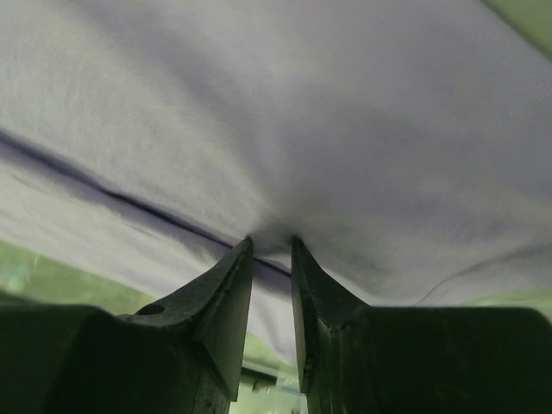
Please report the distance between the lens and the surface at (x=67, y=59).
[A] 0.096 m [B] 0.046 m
A
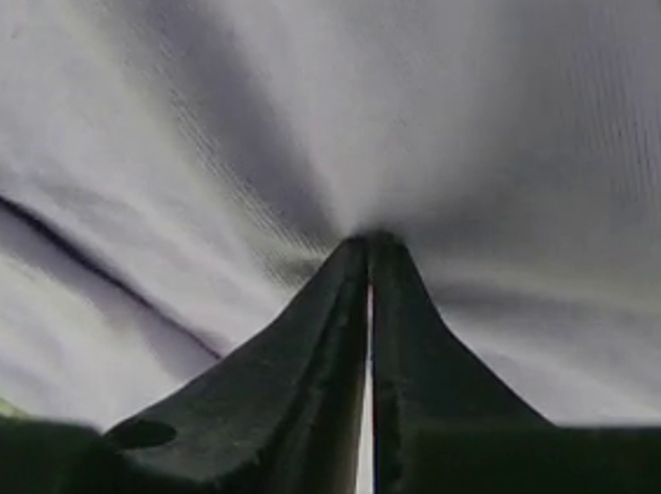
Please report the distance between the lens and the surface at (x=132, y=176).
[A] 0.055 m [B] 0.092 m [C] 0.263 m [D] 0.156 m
D
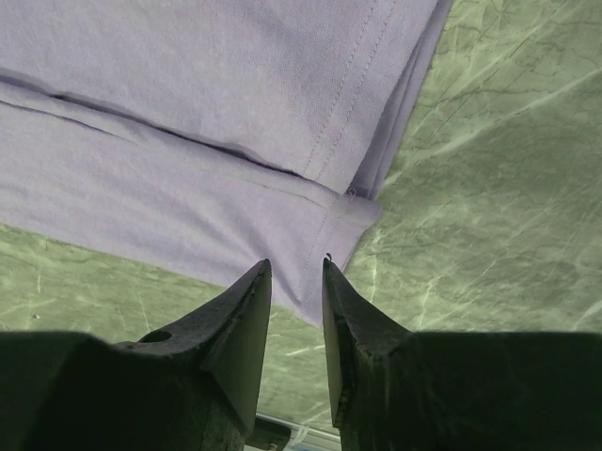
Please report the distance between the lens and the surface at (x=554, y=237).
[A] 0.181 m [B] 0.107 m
A
